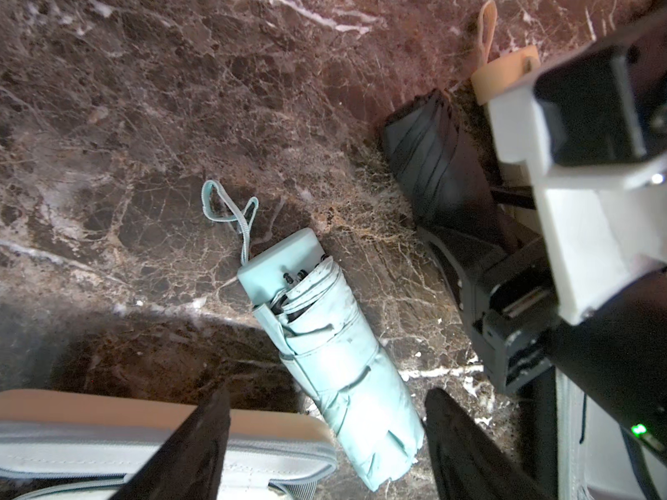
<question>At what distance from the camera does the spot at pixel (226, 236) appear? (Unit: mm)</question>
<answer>178 millimeters</answer>
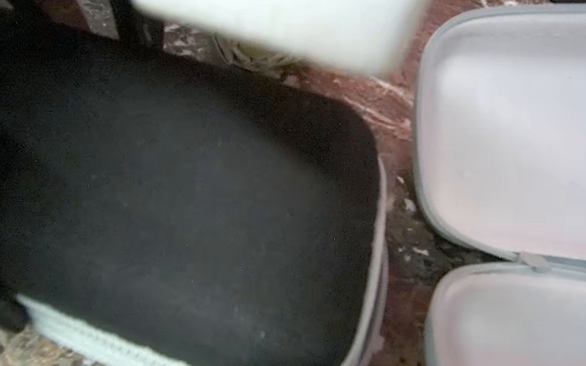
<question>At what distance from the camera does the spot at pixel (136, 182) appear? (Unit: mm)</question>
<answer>89 millimeters</answer>
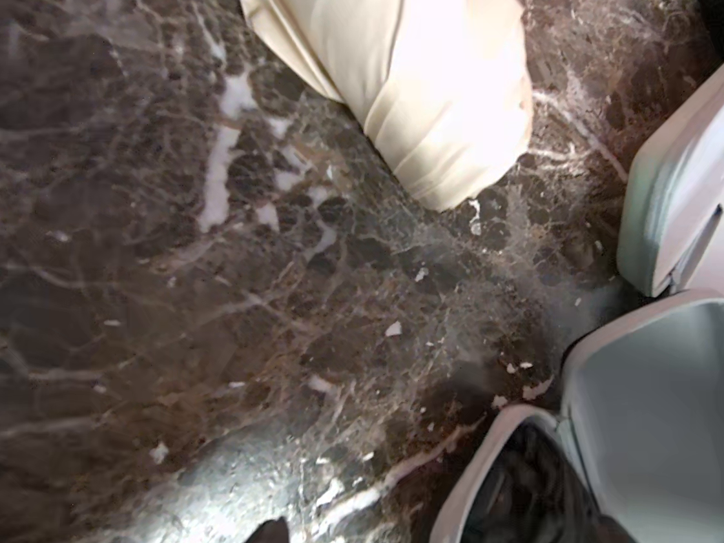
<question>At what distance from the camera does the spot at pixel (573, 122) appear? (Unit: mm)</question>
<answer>177 millimeters</answer>
